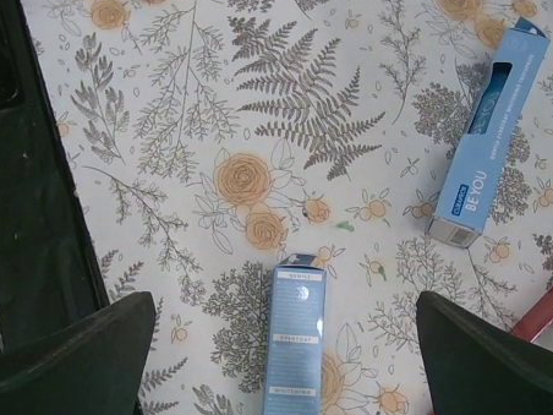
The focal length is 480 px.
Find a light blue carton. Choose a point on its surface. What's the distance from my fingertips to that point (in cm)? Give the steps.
Where the fingertips would meet: pixel (283, 303), depth ≈ 14.9 cm
Light blue carton: pixel (467, 192), depth ≈ 31.1 cm
Ahead = object depth − fingertip depth = 31.1 − 14.9 = 16.2 cm
Right of the fingertips ≈ 11.8 cm
Down from the fingertips ≈ -5.1 cm
Straight-line distance = √(ahead² + right² + down²) = √(16.2² + 11.8² + (-5.1)²) = 20.7 cm
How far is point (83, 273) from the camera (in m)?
0.33
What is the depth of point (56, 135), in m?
0.35
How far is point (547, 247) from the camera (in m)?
0.34
